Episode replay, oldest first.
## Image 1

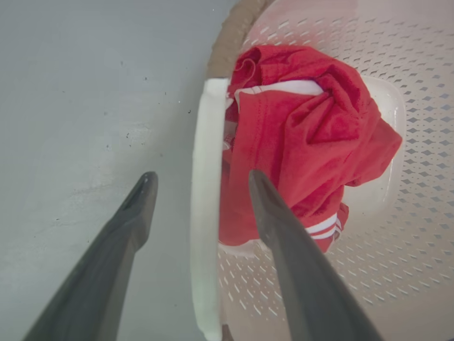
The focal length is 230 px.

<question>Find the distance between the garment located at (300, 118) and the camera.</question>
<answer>Approximately 172 millimeters.</answer>
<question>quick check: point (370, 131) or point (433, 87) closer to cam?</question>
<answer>Point (370, 131).</answer>
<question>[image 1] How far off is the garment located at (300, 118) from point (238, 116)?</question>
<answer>Approximately 45 millimeters.</answer>
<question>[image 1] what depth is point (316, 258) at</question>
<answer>Approximately 65 millimeters.</answer>
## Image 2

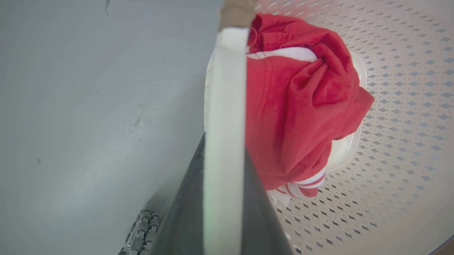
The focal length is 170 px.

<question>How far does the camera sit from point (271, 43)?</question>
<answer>Approximately 152 millimeters.</answer>
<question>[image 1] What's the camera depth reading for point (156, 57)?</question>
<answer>Approximately 248 millimeters.</answer>
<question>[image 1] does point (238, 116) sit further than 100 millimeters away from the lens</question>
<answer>Yes.</answer>
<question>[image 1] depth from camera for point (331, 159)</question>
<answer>Approximately 166 millimeters.</answer>
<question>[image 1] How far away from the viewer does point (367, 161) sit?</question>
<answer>Approximately 208 millimeters.</answer>
